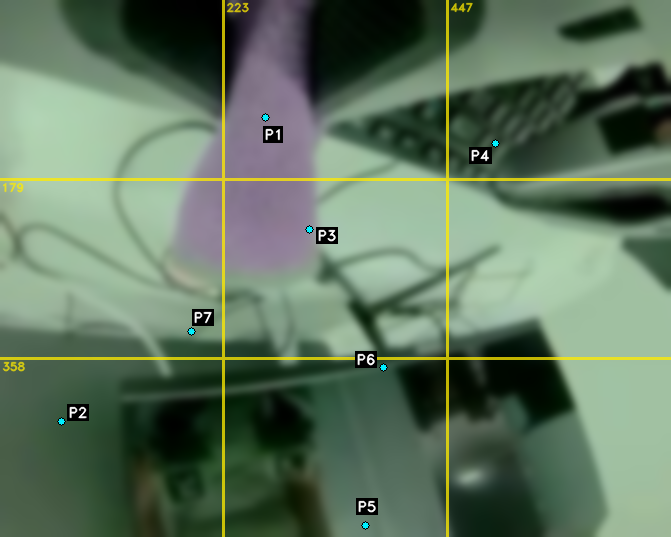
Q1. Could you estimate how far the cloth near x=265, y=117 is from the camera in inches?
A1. 3.3 inches.

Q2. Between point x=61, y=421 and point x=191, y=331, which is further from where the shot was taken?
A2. Point x=191, y=331.

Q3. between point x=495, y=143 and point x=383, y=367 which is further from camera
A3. Point x=383, y=367.

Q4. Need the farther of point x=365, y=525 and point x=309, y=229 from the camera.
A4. Point x=365, y=525.

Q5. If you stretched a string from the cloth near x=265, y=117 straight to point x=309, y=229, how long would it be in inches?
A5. 1.6 inches.

